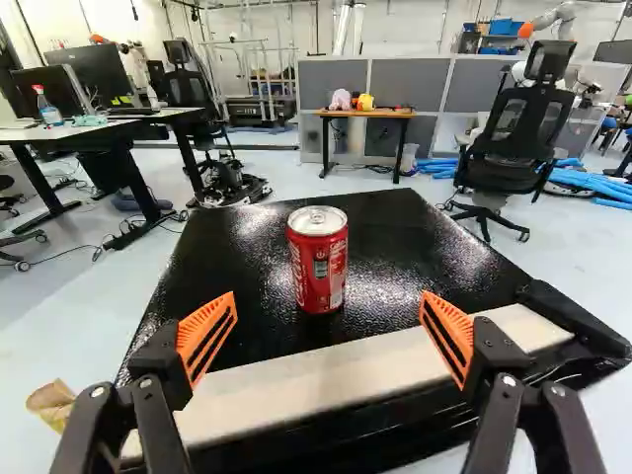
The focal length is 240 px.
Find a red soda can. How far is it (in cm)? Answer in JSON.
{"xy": [317, 227], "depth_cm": 20.8}
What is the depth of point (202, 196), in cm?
216.6
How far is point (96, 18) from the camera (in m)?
4.962
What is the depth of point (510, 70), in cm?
190.4
